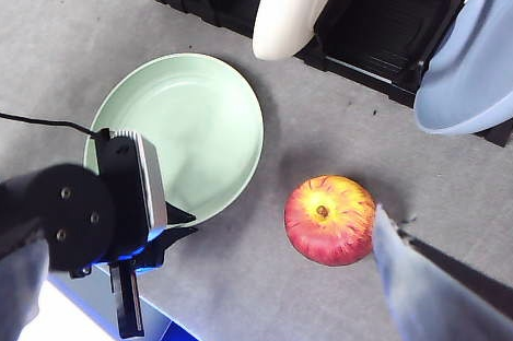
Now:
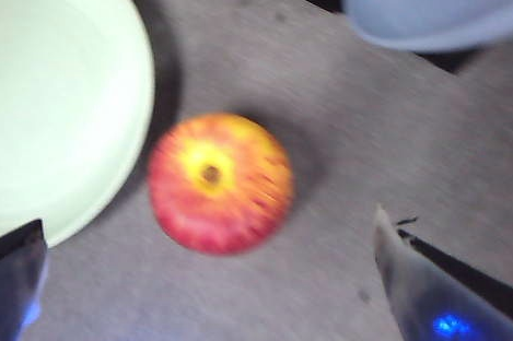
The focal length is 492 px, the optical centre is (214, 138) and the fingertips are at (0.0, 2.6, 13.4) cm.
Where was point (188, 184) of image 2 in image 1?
[308, 217]
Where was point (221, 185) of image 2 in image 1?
[328, 217]
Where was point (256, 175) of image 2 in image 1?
[350, 211]
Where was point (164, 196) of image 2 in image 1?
[294, 224]
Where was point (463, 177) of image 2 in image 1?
[508, 217]
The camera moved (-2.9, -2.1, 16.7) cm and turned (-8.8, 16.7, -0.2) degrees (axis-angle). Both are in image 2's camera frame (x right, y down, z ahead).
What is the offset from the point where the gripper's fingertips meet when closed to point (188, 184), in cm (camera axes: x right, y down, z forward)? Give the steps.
Match in image 1: (308, 217)
Lens distortion: small
Without the rotation = (308, 217) rotated by (8.8, -16.7, 0.2) degrees = (163, 140)
Disparity in y = 140 - 184 = -44 px
Pixels from centre = 140 - 138 = 2 px
Depth = (focal length * move down - pixels from centre * move ahead) / disparity = (492 * (-2.1) - 2 * 16.7) / (-44) = (-1033.2 - 33.4) / (-44) = -1066.6 / (-44) = 24.2 cm
Right of the camera = (x - centre x) * depth / focal length = (188 - 214) * 24.2 / 492 = -1.3 cm
Down from the camera = (y - centre y) * depth / focal length = (184 - 138) * 24.2 / 492 = 2.3 cm
From the fingertips = (right, down, depth) - fingertips = (-1.3, 2.3, 24.2) - (0.0, 2.6, 13.4) = (-1.3, -0.3, 10.8) cm
Between the fingers? no
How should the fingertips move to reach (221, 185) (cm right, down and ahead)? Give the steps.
Match in image 1: (328, 217)
Lens distortion: small
Without the rotation = (328, 217) rotated by (8.8, -16.7, 0.2) degrees = (182, 139)
Disparity in y = 139 - 185 = -46 px
Pixels from centre = 139 - 138 = 1 px
Depth = (focal length * move down - pixels from centre * move ahead) / disparity = (492 * (-2.1) - 1 * 16.7) / (-46) = (-1033.2 - 16.7) / (-46) = -1049.9 / (-46) = 22.8 cm
Right of the camera = (x - centre x) * depth / focal length = (221 - 214) * 22.8 / 492 = 0.3 cm
Down from the camera = (y - centre y) * depth / focal length = (185 - 138) * 22.8 / 492 = 2.2 cm
From the fingertips = (right, down, depth) - fingertips = (0.3, 2.2, 22.8) - (0.0, 2.6, 13.4) = (0.3, -0.4, 9.4) cm
Between the fingers? no
